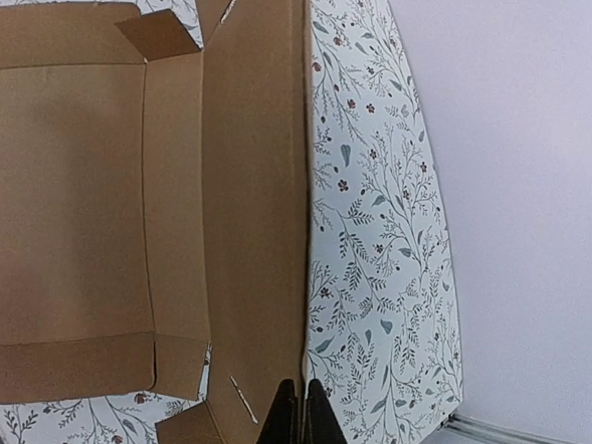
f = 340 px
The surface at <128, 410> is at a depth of 28.4 cm.
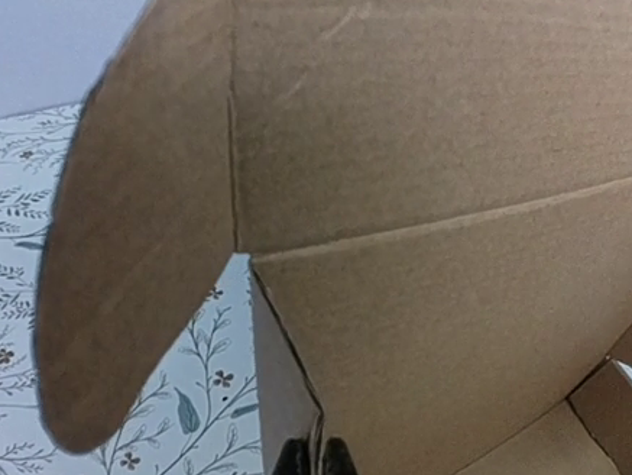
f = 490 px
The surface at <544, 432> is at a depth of 32.1 cm.
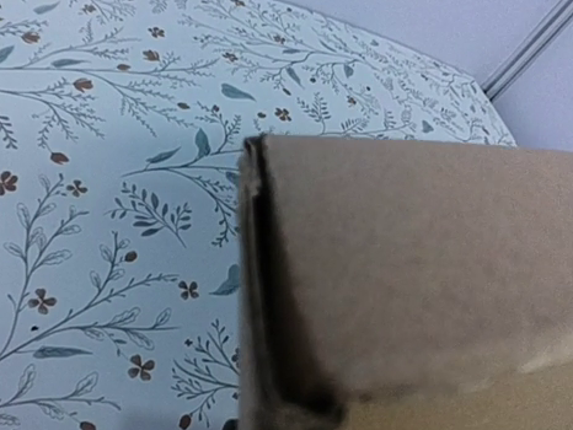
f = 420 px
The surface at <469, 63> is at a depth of 69.6 cm.
